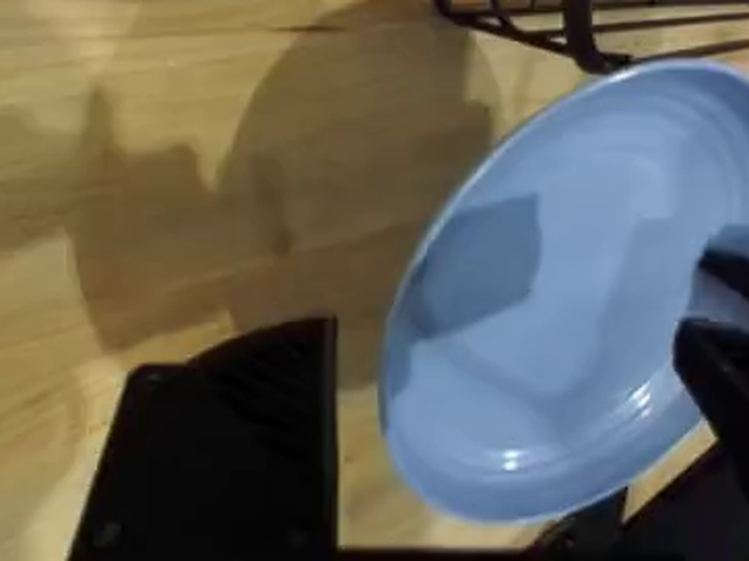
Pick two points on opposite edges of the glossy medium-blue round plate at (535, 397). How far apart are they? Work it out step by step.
Physical span ≈ 16.4 cm
Edge pixels: (435, 504), (743, 75)
Span in the image = √((743 − 435)² + (504 − 75)²) = 528 px
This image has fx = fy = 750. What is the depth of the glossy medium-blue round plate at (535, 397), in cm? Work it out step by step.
Depth = focal length × physical span ÷ span in the image = 750 × 16.4 ÷ 528 = 23.3 cm
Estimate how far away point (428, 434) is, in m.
0.26
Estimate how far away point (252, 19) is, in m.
0.27
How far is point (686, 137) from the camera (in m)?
0.23
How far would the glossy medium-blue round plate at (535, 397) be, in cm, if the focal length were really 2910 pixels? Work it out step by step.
Depth = focal length × physical span ÷ span in the image = 2910 × 16.4 ÷ 528 = 90.4 cm
